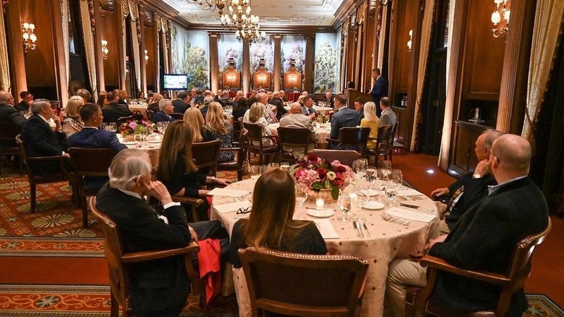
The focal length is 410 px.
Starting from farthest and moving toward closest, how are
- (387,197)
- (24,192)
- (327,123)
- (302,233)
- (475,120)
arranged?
(327,123), (475,120), (24,192), (387,197), (302,233)

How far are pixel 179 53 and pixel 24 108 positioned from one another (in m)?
12.7

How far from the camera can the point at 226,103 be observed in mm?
13047

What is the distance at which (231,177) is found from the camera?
7.00 m

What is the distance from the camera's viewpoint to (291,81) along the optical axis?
21.2 metres

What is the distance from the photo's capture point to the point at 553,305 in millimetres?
3123

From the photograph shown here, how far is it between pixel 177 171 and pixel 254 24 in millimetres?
11520

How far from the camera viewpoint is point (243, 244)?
1.96 metres

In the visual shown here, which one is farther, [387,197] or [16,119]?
[16,119]

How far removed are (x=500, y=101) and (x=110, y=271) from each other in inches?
214

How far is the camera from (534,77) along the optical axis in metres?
5.11

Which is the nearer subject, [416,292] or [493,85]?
[416,292]

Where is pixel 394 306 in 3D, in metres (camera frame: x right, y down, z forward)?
(0.68, 0.89, 2.50)

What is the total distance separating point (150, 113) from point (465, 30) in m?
6.41

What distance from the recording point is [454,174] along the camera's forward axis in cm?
717

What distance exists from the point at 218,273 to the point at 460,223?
1437mm

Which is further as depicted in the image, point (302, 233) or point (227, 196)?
point (227, 196)

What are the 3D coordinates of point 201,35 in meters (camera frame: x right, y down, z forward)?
(-4.11, -6.28, 21.12)

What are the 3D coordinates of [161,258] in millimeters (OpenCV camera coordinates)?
(-674, 560, 2318)

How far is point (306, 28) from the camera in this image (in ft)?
69.2

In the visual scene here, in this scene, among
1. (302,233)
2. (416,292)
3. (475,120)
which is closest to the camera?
(302,233)

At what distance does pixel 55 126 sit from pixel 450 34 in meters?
7.19

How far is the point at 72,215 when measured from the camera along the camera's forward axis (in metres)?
5.06
